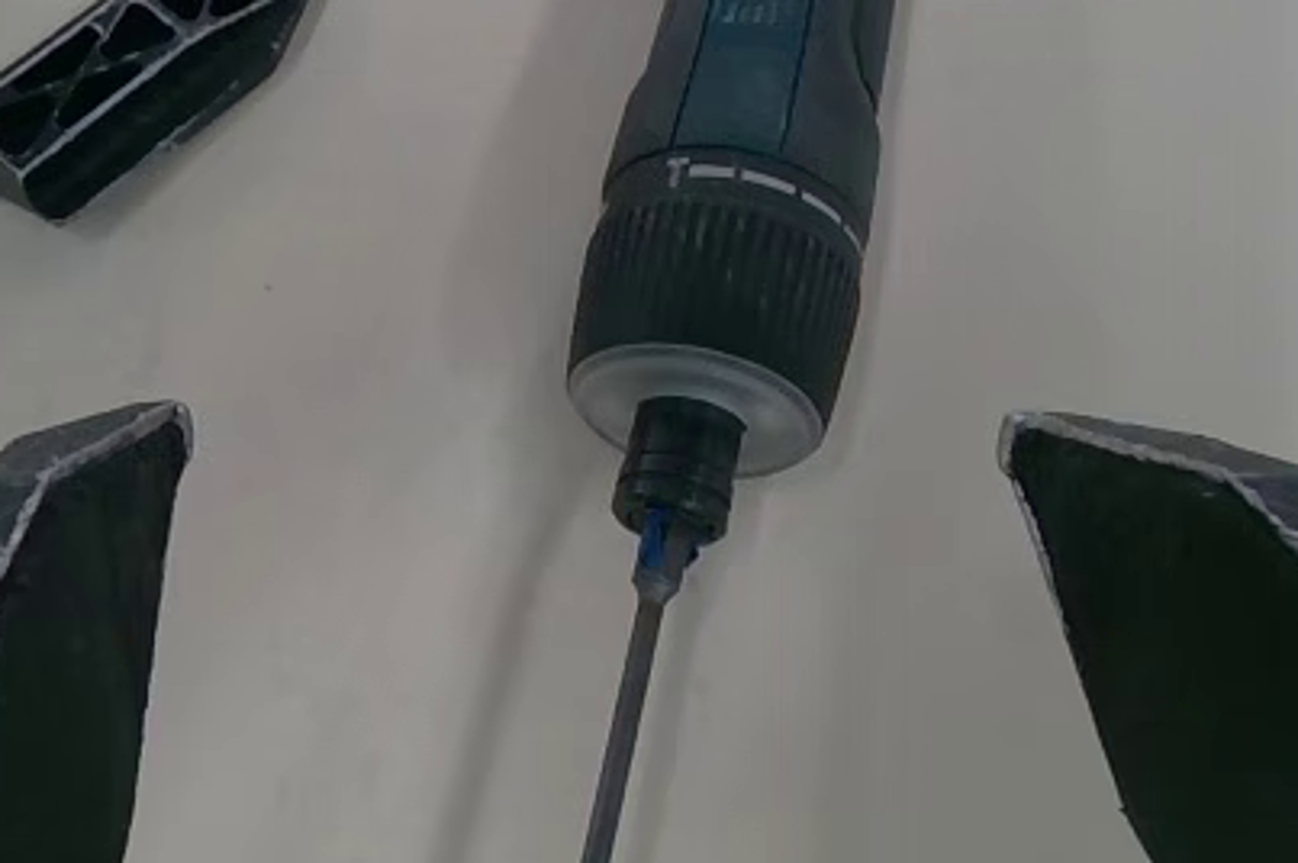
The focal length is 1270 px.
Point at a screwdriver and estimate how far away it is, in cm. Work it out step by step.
Position in the image: (719, 284)
Endpoints: (573, 324), (836, 387)
Size in pixels = √((836 − 573)² + (387 − 324)²) = 270 px
Real size ≈ 3.4 cm
Distance = focal length × real size / size in pixels = 1270 × 3.4 / 270 = 16.0 cm
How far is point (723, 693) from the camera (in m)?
0.148
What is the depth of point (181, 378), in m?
0.169
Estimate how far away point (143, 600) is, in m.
0.092
